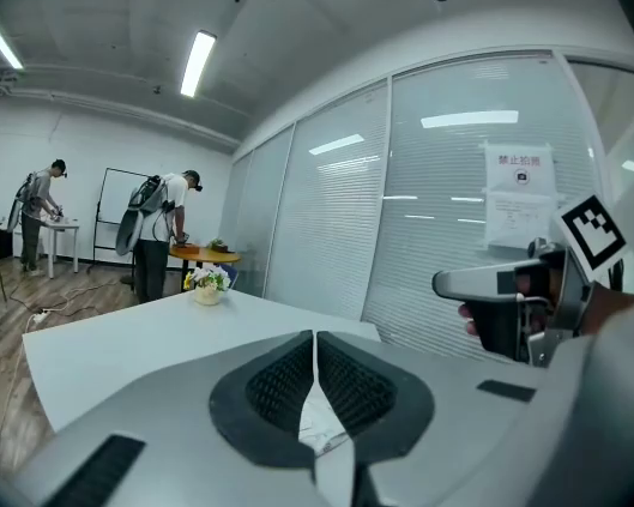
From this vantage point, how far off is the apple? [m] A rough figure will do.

can't see any apple

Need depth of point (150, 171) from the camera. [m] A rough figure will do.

3.0

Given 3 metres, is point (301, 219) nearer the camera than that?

yes

